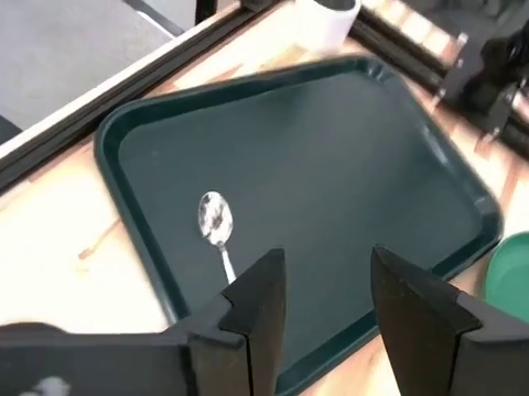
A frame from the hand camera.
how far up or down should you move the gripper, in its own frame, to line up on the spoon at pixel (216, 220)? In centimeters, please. 8.9 centimeters down
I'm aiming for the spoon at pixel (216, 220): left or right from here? left
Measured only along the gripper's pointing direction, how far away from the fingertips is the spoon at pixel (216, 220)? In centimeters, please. around 24.5 centimeters
